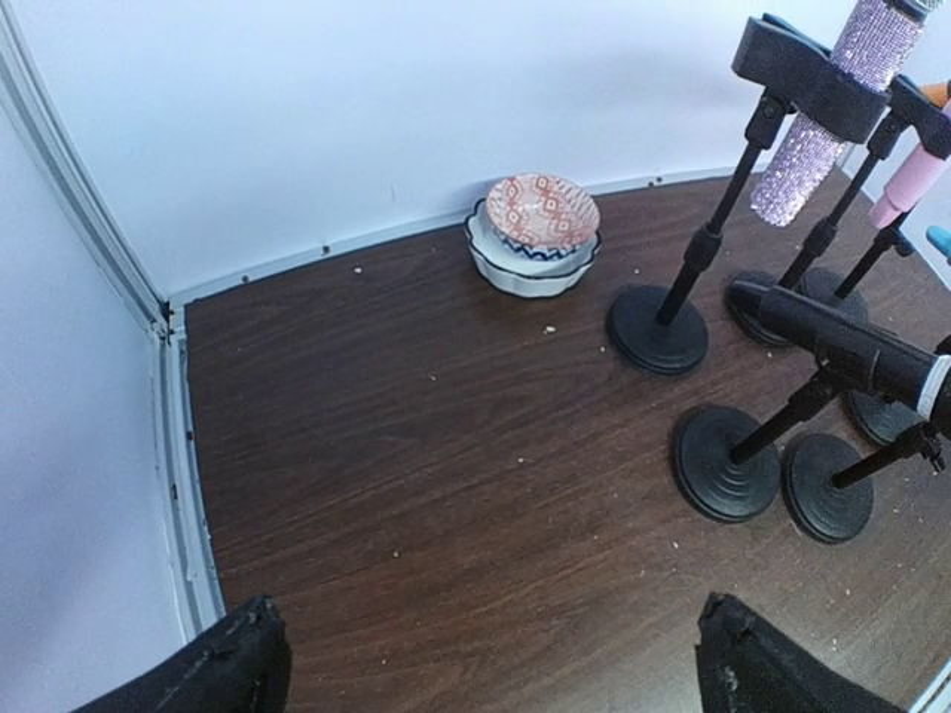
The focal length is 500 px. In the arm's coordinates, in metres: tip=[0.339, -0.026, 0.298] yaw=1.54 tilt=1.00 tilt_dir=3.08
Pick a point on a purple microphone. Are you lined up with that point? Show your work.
Purple microphone: at (867, 30)
Spot straight below the gripper: (478, 653)
Offset right in the picture ≈ 0.203 m
Offset up in the picture ≈ 0.245 m
Picture right, in the arm's axes = (cos(yaw), sin(yaw)) = (cos(1.54), sin(1.54)) = (0.031, 1.000)
Picture up, in the arm's axes = (-sin(yaw), cos(yaw)) = (-1.000, 0.031)
Move = offset right × picture right + offset up × picture up = 0.203 × (0.031, 1.000) + 0.245 × (-1.000, 0.031) = (-0.239, 0.211) m
New position = tip + move = (0.339, -0.026) + (-0.239, 0.211) = (0.100, 0.185) m
Distance to move = √((-0.239)² + 0.211²) = 0.319 m
Lined up (within 0.02 m)? 0.319 ≥ 0.02, so no
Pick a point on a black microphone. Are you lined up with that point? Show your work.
Black microphone: at (867, 355)
Spot straight below the gripper: (478, 653)
Offset right in the picture ≈ 0.219 m
Offset up in the picture ≈ 0.130 m
Picture right, in the arm's axes = (cos(yaw), sin(yaw)) = (cos(1.54), sin(1.54)) = (0.031, 1.000)
Picture up, in the arm's axes = (-sin(yaw), cos(yaw)) = (-1.000, 0.031)
Move = offset right × picture right + offset up × picture up = 0.219 × (0.031, 1.000) + 0.130 × (-1.000, 0.031) = (-0.123, 0.223) m
New position = tip + move = (0.339, -0.026) + (-0.123, 0.223) = (0.216, 0.197) m
Distance to move = √((-0.123)² + 0.223²) = 0.255 m
Lined up (within 0.02 m)? 0.255 ≥ 0.02, so no
